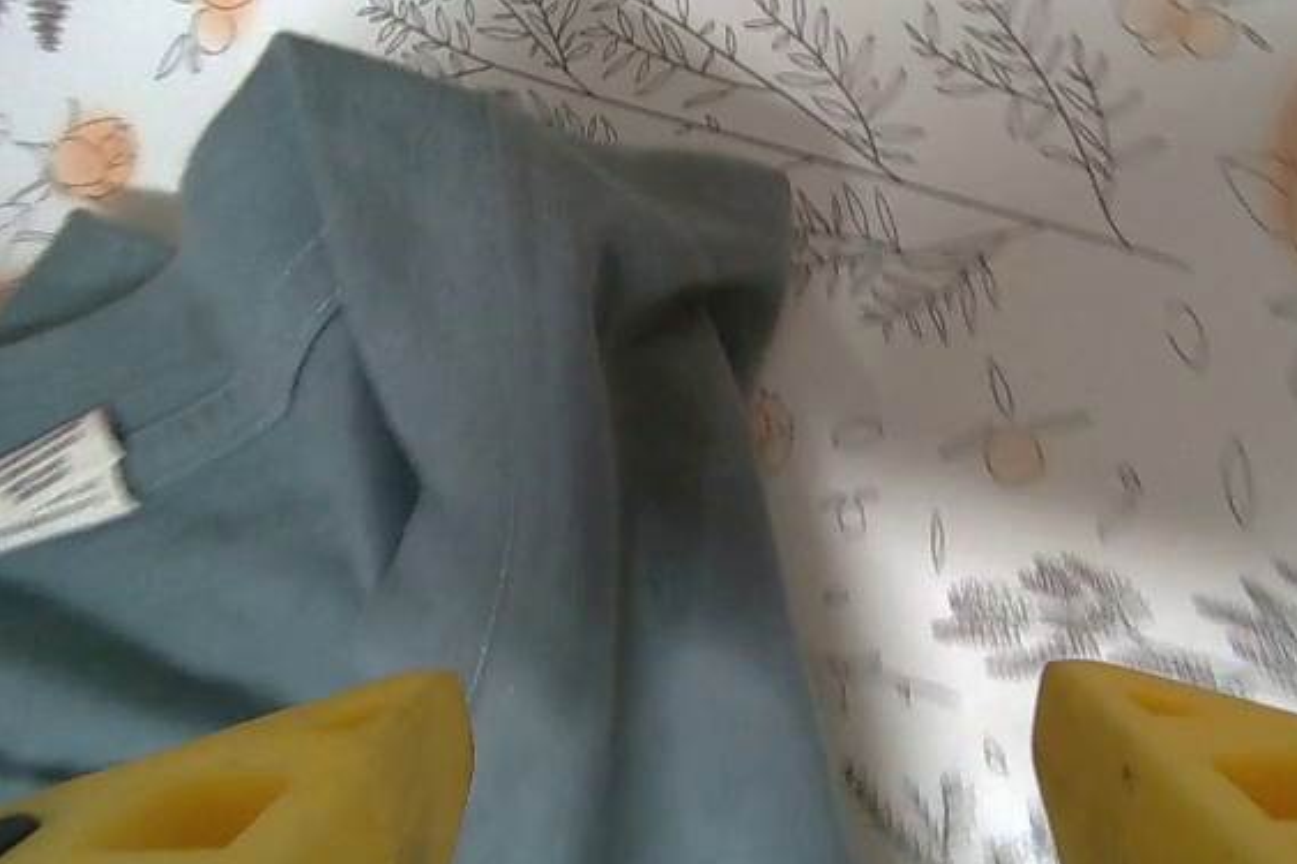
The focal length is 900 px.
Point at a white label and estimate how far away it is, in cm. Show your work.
Location: (61, 482)
Endpoints: (42, 438), (70, 531)
Size in the image = √((70 - 42)² + (531 - 438)²) = 97 px
Real size ≈ 1.7 cm
Depth = focal length · real size / size in the image = 900 · 1.7 / 97 = 15.8 cm
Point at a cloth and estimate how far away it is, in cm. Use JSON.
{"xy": [425, 388], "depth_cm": 12.5}
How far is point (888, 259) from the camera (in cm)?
15.2
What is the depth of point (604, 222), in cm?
12.9
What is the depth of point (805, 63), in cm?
15.6
